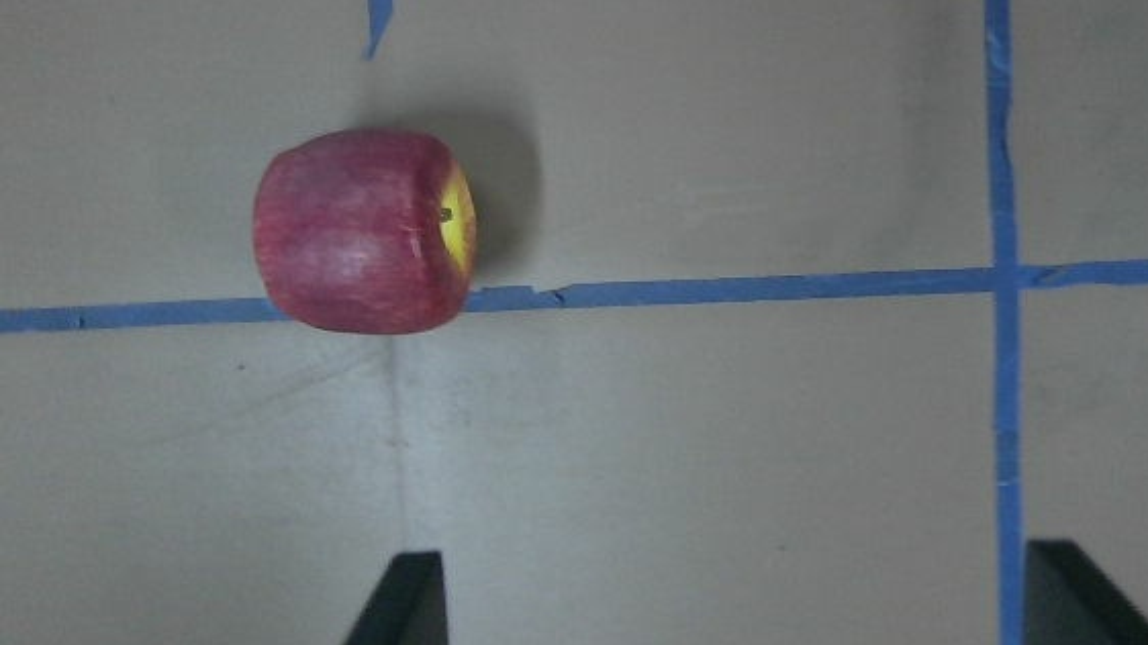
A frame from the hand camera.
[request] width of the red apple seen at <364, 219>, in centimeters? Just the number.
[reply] 7.5
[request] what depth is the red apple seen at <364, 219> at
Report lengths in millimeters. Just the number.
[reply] 319
